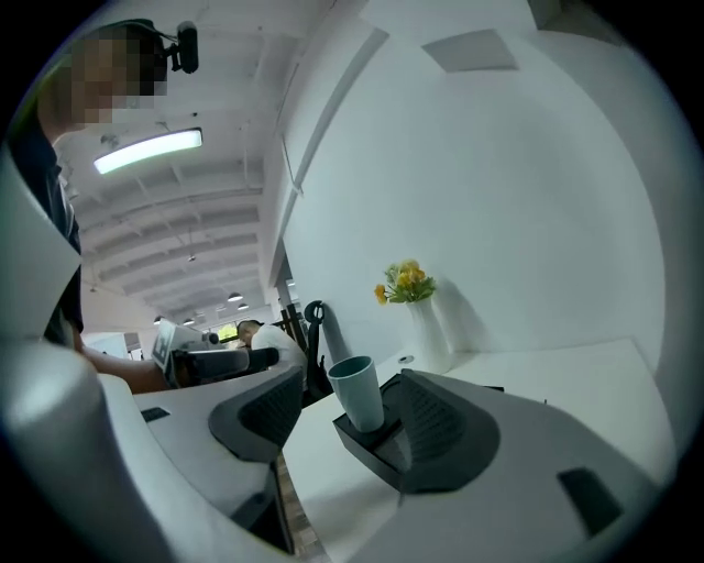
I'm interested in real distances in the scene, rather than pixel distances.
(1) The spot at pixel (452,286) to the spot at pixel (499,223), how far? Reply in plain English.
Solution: Just about 230 mm.
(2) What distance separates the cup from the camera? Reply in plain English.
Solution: The depth is 221 mm.
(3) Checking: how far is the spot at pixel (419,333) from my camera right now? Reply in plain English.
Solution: It's about 451 mm away.
